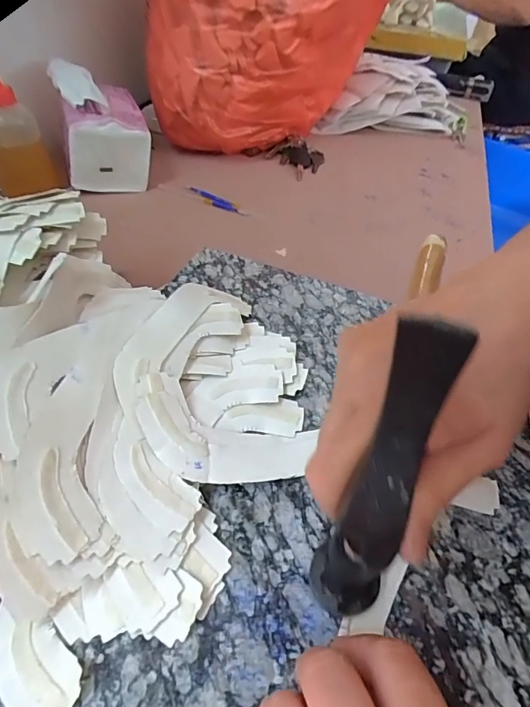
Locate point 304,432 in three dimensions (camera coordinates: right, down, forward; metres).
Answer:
(0.026, 0.052, 0.286)

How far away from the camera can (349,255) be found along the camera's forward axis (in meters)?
0.558

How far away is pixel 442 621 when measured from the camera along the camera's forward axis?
21.9cm

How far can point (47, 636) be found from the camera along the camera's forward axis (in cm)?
19.8

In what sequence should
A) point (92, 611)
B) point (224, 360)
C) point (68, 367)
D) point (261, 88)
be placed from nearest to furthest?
1. point (92, 611)
2. point (68, 367)
3. point (224, 360)
4. point (261, 88)

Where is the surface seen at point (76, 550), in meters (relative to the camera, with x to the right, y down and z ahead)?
(-0.086, 0.090, 0.199)

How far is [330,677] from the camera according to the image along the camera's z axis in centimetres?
15.3

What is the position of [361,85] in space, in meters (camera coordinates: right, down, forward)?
(0.156, -0.435, 0.708)

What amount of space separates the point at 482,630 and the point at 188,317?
24.5 centimetres

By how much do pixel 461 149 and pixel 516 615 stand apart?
2.407ft

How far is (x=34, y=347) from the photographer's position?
8.96 inches

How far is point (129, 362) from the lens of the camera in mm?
261

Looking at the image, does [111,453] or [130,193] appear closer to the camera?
[111,453]

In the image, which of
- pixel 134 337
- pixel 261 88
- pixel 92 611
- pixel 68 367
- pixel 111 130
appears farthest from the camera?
pixel 261 88

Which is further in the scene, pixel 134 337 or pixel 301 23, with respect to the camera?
pixel 301 23

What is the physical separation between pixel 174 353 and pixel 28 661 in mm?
169

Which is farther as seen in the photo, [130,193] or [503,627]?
[130,193]

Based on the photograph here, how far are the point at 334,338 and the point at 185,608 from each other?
0.218 metres

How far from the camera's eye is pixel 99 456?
226 mm

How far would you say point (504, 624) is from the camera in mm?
220

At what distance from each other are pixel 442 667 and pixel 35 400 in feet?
0.765

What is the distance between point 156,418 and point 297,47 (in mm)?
522

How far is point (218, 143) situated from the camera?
0.609m
